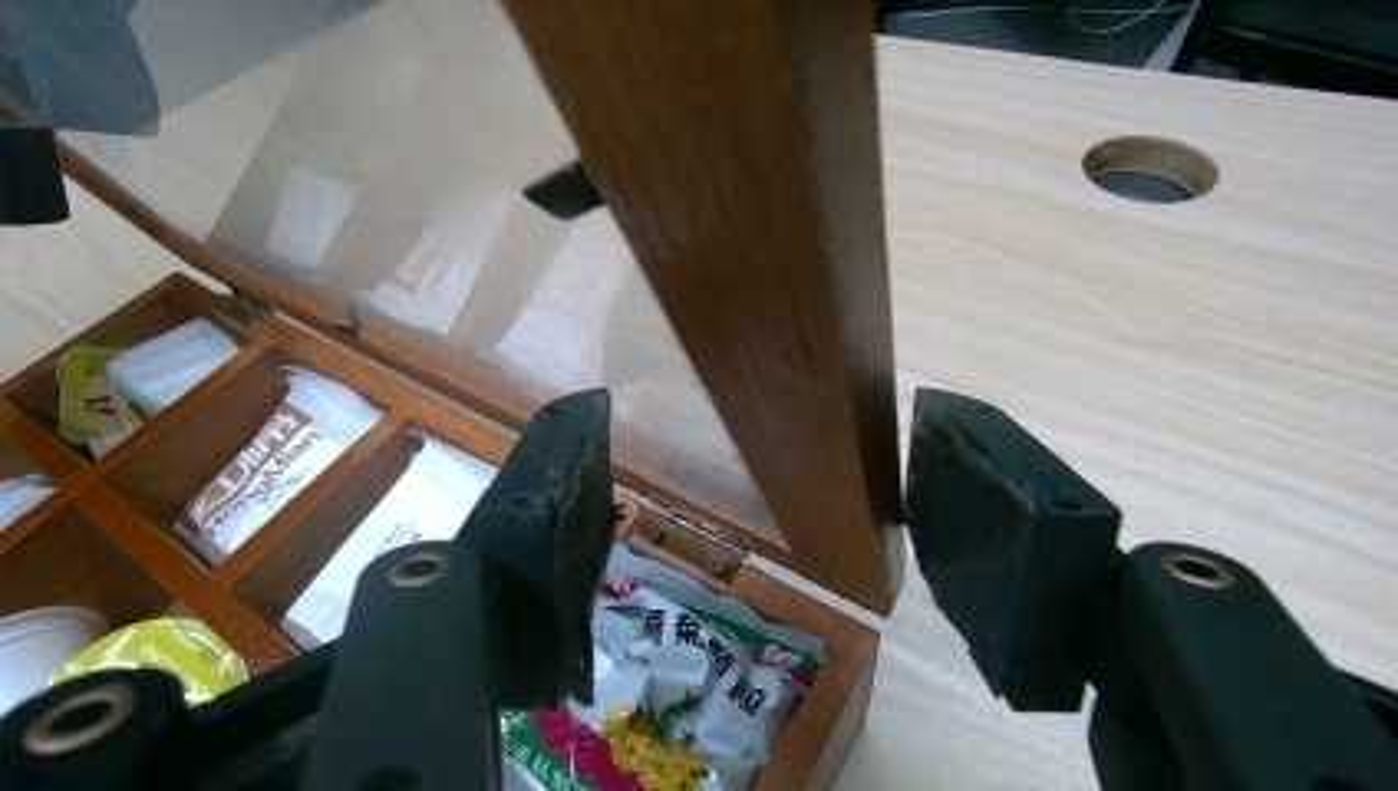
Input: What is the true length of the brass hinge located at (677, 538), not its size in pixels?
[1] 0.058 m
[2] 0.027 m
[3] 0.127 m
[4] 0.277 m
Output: [2]
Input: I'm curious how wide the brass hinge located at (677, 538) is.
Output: 0.011 m
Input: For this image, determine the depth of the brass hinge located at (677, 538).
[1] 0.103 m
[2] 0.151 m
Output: [2]
